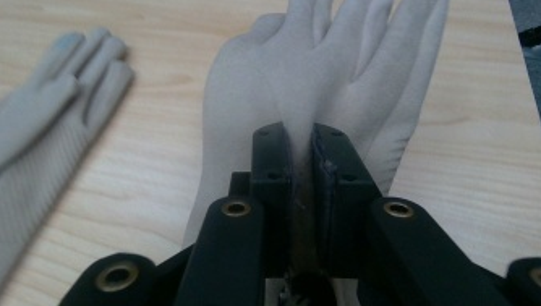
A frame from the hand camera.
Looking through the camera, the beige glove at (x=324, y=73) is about 132 millimetres away.
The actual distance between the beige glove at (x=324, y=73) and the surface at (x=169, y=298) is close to 97 millimetres.
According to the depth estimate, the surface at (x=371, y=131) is 137 millimetres from the camera.
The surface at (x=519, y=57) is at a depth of 247 millimetres.
